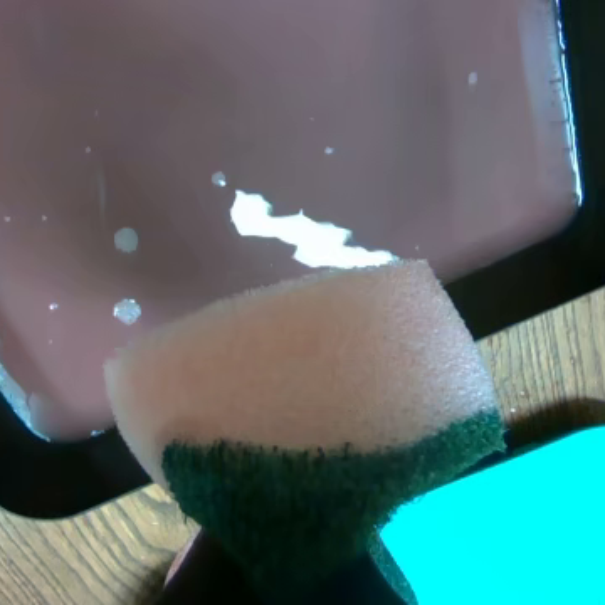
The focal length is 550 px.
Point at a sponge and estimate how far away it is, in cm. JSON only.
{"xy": [303, 400], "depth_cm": 7.0}
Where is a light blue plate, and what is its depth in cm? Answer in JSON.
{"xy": [541, 531], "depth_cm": 30.6}
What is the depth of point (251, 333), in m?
0.07
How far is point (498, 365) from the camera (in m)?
0.26
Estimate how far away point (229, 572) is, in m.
0.06
